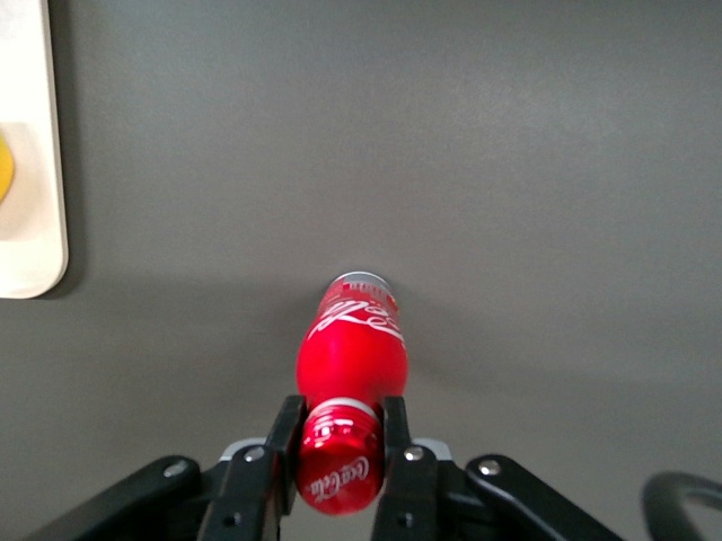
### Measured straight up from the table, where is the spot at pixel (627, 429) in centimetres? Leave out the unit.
0.0

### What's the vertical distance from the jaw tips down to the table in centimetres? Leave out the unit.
15.3

